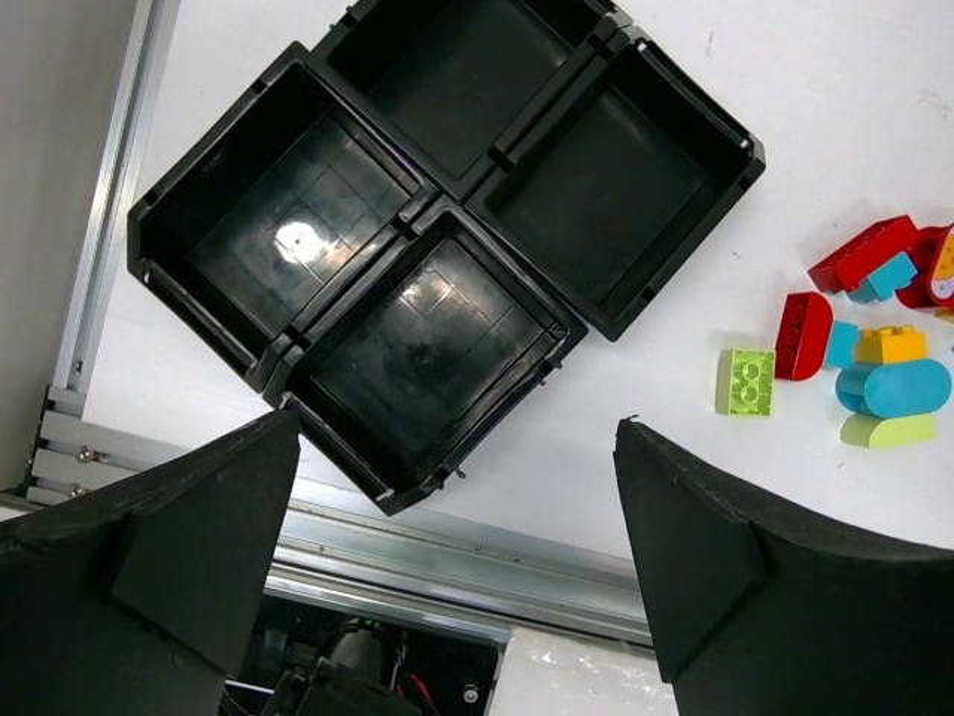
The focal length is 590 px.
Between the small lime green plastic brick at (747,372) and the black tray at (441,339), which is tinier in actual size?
small lime green plastic brick
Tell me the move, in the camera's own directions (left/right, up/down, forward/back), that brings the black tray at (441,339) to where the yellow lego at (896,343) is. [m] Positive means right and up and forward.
[0.318, -0.004, -0.019]
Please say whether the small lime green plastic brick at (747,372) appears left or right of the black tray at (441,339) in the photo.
right
